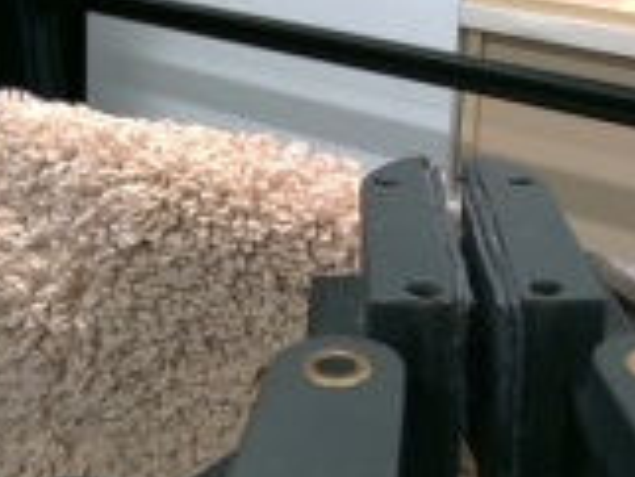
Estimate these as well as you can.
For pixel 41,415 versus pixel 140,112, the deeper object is pixel 140,112.
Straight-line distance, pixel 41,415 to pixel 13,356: 0.012 metres.
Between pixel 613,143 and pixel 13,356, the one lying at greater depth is pixel 613,143.
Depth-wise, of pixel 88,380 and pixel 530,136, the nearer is pixel 88,380.
